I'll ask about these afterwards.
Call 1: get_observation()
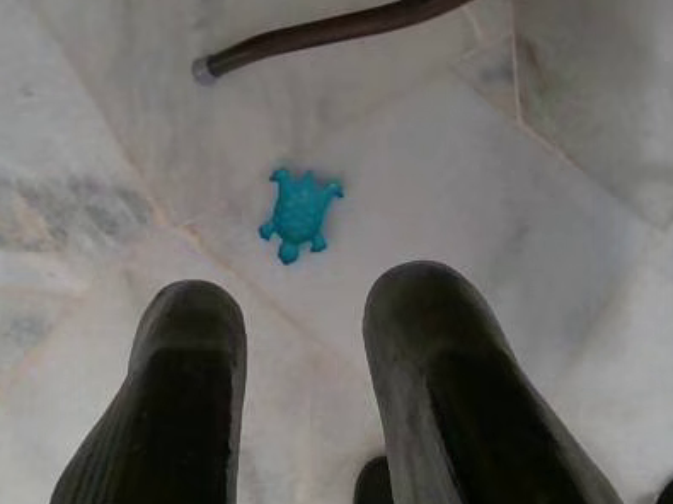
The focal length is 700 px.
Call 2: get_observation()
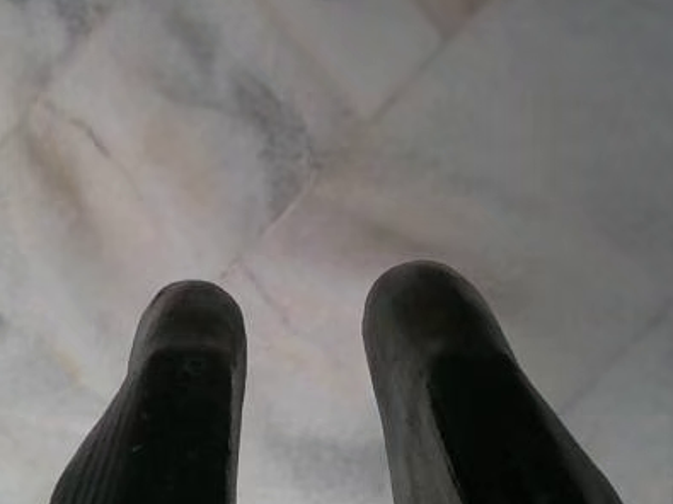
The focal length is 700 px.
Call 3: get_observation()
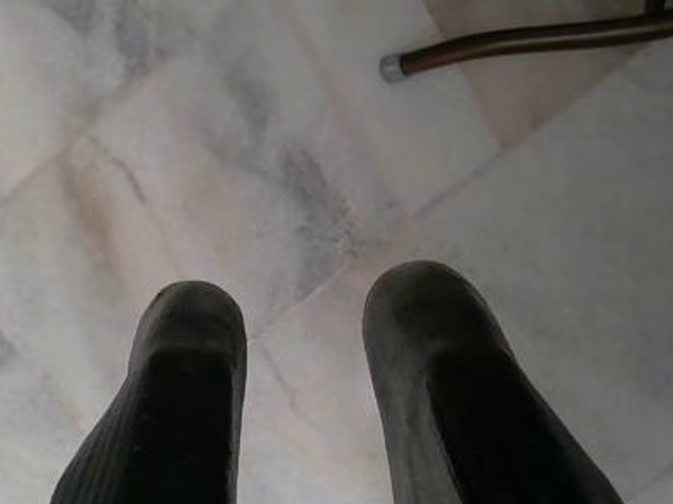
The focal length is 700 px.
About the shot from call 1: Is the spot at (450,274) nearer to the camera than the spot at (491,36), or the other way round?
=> The nearer one is the spot at (450,274).
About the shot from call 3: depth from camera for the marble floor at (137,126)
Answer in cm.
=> It's roughly 65.9 cm from the lens.
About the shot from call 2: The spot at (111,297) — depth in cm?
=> I'd estimate 64.4 cm.
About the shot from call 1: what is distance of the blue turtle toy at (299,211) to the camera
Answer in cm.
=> The blue turtle toy at (299,211) sits about 63.2 cm away.
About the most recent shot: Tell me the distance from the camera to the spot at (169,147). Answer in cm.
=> The camera is 65.6 cm from the spot at (169,147).
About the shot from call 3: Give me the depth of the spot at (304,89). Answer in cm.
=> About 65.9 cm.
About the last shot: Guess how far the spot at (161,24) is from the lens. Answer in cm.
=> Depth: 66.8 cm.
